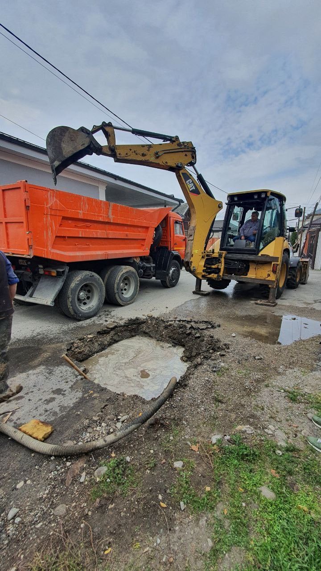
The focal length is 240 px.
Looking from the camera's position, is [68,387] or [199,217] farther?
[199,217]

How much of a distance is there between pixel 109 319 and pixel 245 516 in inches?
161

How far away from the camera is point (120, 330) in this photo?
4.54m

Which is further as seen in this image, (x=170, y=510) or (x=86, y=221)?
(x=86, y=221)

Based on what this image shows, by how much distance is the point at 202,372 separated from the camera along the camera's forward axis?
122 inches

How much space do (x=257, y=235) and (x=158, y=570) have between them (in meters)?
6.42

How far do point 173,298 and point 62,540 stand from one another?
19.5 feet

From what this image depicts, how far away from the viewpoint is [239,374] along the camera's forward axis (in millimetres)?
3033

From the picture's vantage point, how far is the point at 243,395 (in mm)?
2631

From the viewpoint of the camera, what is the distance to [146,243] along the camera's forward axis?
270 inches

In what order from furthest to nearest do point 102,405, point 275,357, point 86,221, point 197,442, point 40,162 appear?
point 40,162, point 86,221, point 275,357, point 102,405, point 197,442

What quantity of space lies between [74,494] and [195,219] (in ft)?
20.2

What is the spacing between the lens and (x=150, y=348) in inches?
158

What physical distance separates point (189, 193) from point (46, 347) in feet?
16.3

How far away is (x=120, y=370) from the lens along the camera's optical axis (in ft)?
10.9

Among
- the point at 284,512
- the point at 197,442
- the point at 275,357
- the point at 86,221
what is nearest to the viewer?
the point at 284,512

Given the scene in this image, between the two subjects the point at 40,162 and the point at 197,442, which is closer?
the point at 197,442

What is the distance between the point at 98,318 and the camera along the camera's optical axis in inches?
206

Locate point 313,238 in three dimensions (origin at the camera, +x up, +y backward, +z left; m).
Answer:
(3.20, -16.62, -10.38)

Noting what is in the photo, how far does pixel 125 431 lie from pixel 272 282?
5403mm

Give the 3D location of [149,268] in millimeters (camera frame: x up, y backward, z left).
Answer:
(538, -7875, 352)

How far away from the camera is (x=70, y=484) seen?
66.4 inches

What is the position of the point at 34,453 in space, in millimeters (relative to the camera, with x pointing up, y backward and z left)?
(-1339, -1952, 1005)
